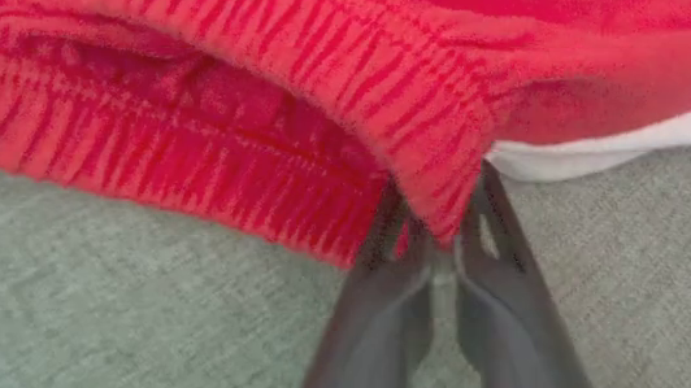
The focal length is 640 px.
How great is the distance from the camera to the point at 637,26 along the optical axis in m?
0.132

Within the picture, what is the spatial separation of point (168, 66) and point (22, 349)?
0.162ft

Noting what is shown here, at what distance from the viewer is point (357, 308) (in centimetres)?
7.7

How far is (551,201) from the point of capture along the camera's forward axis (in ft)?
0.437

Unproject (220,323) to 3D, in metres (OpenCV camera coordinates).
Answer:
(-0.020, 0.021, 0.118)

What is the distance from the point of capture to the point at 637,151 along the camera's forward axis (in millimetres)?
136

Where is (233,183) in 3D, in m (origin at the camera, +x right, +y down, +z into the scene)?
(-0.020, -0.002, 0.121)

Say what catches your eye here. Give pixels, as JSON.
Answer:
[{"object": "waistband", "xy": [264, 11]}]

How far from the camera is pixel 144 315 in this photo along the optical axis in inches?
4.60

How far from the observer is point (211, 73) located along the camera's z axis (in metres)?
0.120

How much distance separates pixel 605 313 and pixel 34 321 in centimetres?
10.0

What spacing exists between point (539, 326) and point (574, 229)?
0.067m

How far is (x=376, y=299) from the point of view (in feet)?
0.254

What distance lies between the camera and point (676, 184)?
14.0 centimetres

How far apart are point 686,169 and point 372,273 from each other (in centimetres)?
9.8
